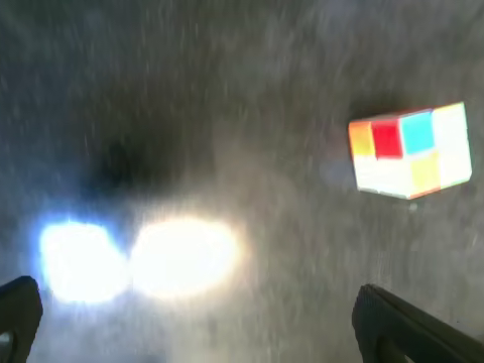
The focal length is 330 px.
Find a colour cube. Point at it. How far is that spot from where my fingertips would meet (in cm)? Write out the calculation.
Where the fingertips would meet: pixel (197, 286), depth: about 9.9 cm
Colour cube: pixel (410, 147), depth: about 20.6 cm
Ahead = object depth - fingertip depth = 20.6 - 9.9 = 10.7 cm
Right of the fingertips: about 13.4 cm
Down from the fingertips: about -5.4 cm
Total distance = sqrt(ahead^2 + right^2 + down^2) = sqrt(10.7^2 + 13.4^2 + (-5.4)^2) = 18.0 cm
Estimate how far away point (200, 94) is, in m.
0.225
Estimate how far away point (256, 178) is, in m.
0.240
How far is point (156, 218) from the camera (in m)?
0.227
